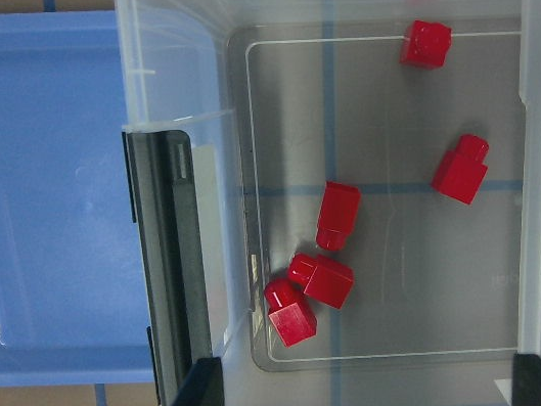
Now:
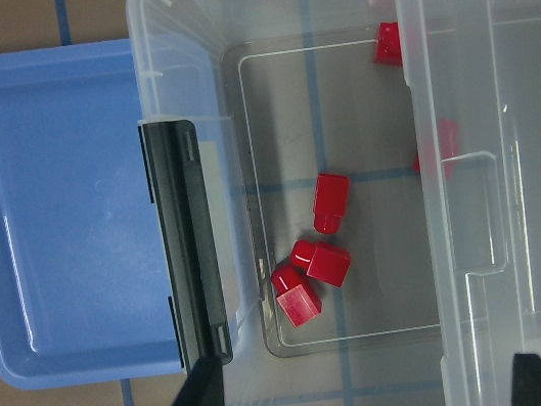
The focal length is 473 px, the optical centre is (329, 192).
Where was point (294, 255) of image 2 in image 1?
[291, 270]
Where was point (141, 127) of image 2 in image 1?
[125, 134]
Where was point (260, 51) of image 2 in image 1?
[272, 38]
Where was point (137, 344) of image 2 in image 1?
[114, 346]
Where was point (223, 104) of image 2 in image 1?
[225, 96]
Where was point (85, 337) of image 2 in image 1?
[57, 335]
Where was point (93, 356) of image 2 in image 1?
[65, 355]
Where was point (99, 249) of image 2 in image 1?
[77, 242]
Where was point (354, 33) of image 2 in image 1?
[381, 26]
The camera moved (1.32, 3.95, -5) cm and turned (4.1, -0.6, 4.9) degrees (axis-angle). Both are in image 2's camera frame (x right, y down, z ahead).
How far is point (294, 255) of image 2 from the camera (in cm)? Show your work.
Same point in image 1: (291, 270)
Lens distortion: small
Without the rotation = (291, 270) rotated by (-4.1, 0.6, -4.9) degrees = (304, 308)
Shift in y = 308 - 255 = 53 px
Pixels from centre = 308 - 192 = 116 px
Depth = (focal length · move down - pixels from centre · move ahead) / shift = (473 · 3.95 - 116 · (-5)) / 53 = (1868.35 - (-580)) / 53 = 2448.35 / 53 = 46.2 cm
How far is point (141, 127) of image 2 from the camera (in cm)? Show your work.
Same point in image 1: (125, 134)
Lens distortion: small
Without the rotation = (125, 134) rotated by (-4.1, 0.6, -4.9) degrees = (129, 185)
Shift in y = 185 - 127 = 58 px
Pixels from centre = 185 - 192 = -7 px
Depth = (focal length · move down - pixels from centre · move ahead) / shift = (473 · 3.95 - (-7) · (-5)) / 58 = (1868.35 - 35) / 58 = 1833.35 / 58 = 31.6 cm
